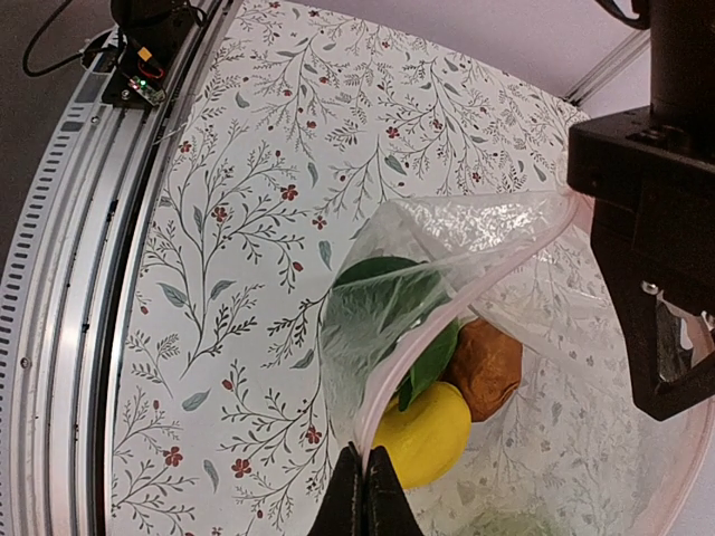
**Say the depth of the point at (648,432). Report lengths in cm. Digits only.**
44.7

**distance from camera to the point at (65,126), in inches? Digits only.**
13.1

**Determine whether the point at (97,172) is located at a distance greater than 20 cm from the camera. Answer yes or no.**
yes

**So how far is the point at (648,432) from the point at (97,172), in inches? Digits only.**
33.0

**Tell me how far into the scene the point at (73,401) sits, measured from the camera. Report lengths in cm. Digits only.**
26.4

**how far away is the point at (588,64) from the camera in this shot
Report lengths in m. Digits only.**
0.604

